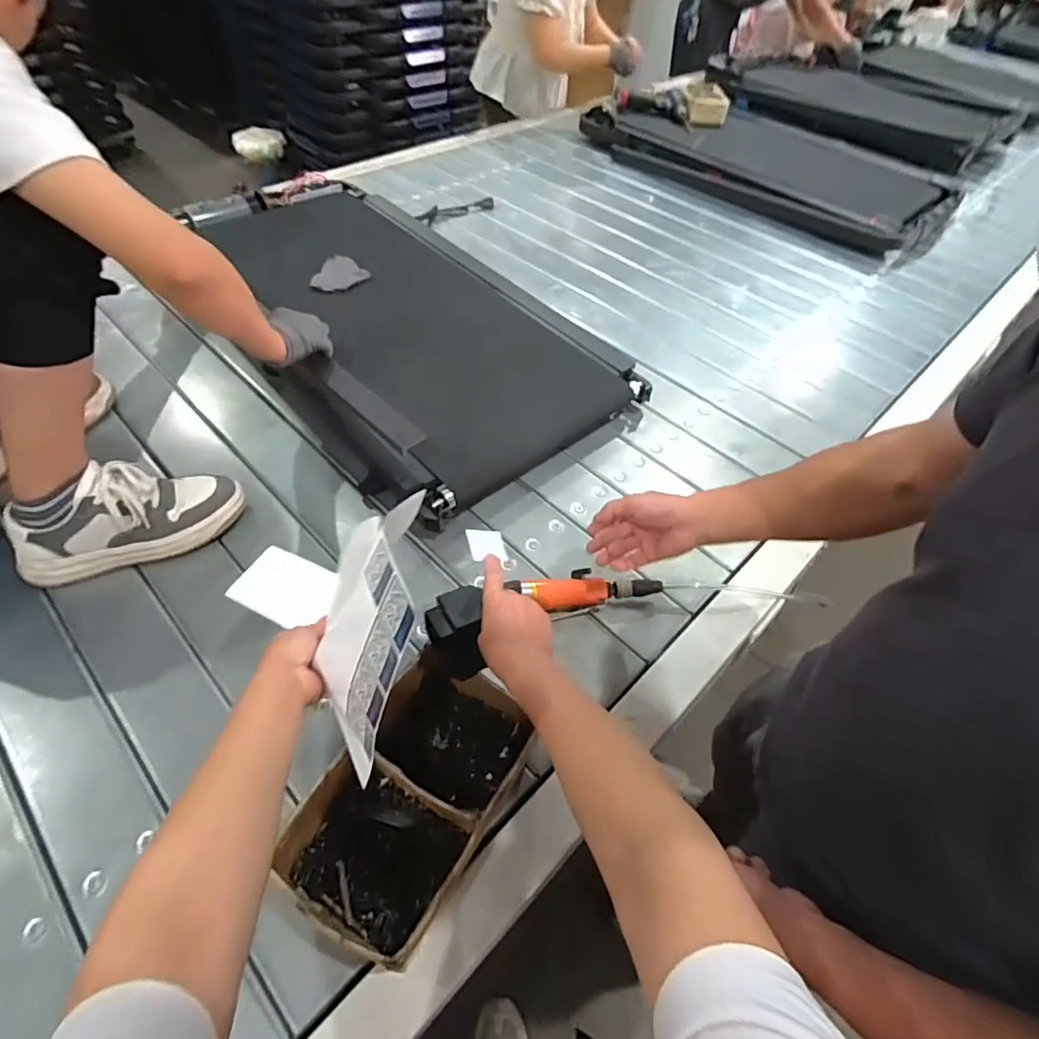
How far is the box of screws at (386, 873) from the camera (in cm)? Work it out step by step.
Opposite edges: (297, 809), (433, 912)
Physical span ≈ 15.8 cm
Span in pixels = √((433 - 297)² + (912 - 809)²) = 171 px
Focal length ≈ 560 px
Depth = focal length × physical span / span in pixels = 560 × 15.8 / 171 = 51.7 cm
